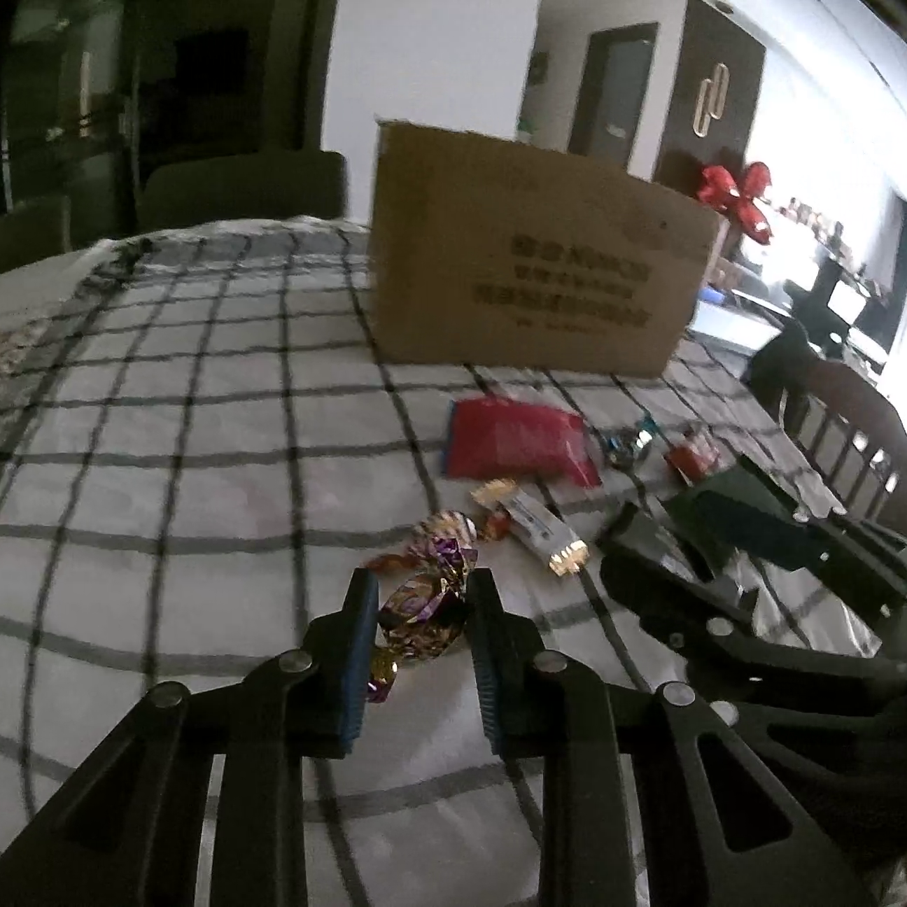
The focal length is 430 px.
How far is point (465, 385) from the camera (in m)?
0.262
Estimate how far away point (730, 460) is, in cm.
24.8
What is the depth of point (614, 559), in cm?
12.3
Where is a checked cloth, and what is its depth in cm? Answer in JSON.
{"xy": [179, 485], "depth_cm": 18.0}
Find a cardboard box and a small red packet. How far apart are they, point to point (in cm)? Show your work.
Cardboard box: pixel (509, 254), depth ≈ 21.9 cm
Small red packet: pixel (497, 437), depth ≈ 20.6 cm
Difference in the image plane ≈ 10.8 cm
Depth difference = 21.9 − 20.6 = 1.3 cm
Total distance = √(difference in the image plane² + depth difference²) = √(10.8² + 1.3²) = 10.9 cm
